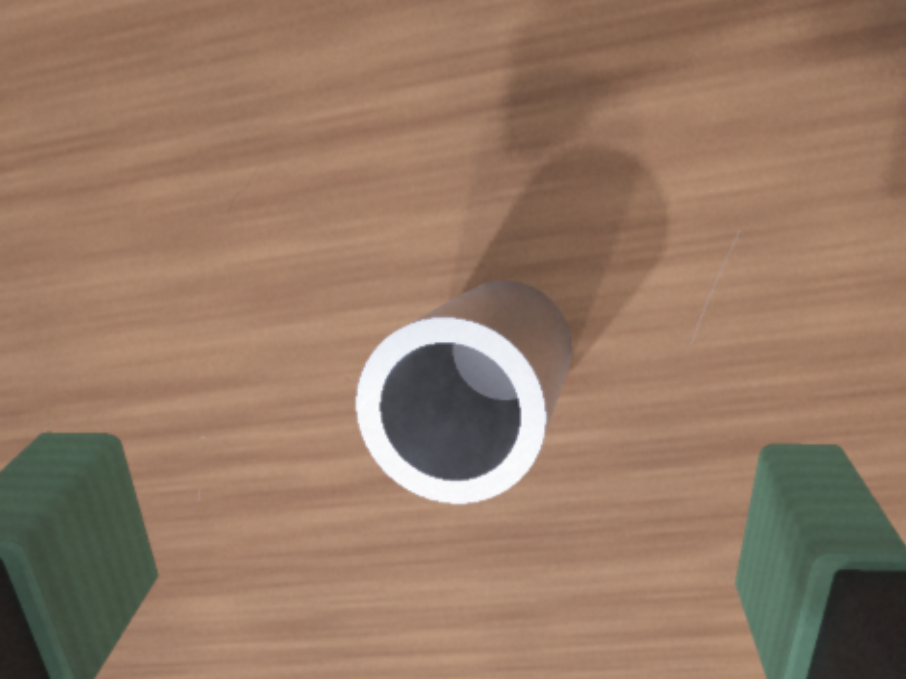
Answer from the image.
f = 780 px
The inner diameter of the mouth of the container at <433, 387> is 26 mm.
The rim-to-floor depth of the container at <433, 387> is 51 mm.
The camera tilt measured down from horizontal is 71°.
